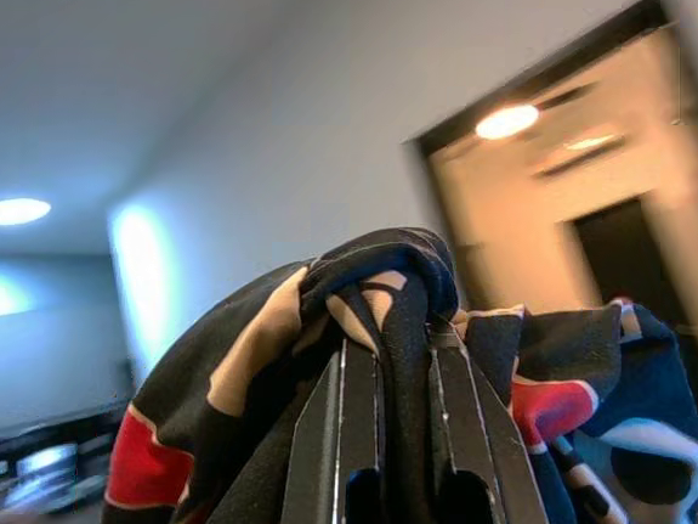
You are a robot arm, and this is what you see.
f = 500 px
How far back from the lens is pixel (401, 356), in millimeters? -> 88mm, roughly.
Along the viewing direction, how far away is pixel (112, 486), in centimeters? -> About 11.2cm.
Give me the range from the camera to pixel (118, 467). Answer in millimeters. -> It's about 111mm away.
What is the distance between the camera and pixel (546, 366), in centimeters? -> Roughly 11.1cm.
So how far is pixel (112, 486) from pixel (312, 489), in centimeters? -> Roughly 6.9cm in a straight line.
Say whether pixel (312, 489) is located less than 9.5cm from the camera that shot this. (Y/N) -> Y.
